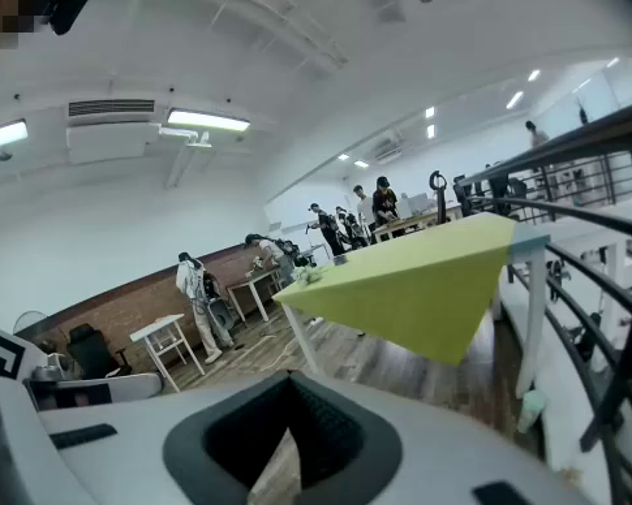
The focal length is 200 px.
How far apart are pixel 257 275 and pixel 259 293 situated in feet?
2.326

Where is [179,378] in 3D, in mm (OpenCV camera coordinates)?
(-1627, 1499, 1733)

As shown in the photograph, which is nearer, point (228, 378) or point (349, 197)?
point (228, 378)

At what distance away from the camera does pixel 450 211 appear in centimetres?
226.0

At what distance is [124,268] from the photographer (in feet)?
6.679

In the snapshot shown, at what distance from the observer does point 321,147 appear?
3303 millimetres

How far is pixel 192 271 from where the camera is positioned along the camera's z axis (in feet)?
6.934

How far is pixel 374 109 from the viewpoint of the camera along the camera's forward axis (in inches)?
106.02

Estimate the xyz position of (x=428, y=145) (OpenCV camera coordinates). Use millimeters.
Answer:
(3200, -3068, 5067)

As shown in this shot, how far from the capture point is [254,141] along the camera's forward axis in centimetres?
369.6

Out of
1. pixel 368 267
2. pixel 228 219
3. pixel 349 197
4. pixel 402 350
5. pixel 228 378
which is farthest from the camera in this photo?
pixel 349 197

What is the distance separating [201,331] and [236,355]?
1.735ft

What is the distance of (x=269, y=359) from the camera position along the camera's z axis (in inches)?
68.37

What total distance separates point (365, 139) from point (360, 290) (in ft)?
9.890

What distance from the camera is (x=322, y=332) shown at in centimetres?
199.6

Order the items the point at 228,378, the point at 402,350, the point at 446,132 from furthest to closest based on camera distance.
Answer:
1. the point at 446,132
2. the point at 228,378
3. the point at 402,350

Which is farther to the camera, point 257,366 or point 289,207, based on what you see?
point 289,207

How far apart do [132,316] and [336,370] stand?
2796 mm

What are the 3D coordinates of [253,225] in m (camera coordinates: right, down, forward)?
(-1.319, -0.589, 4.071)

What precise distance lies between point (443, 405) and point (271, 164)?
4365 millimetres

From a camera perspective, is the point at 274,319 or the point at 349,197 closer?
the point at 274,319

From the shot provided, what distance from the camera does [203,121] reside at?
2.012 meters

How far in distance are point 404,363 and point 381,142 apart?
596.1 cm
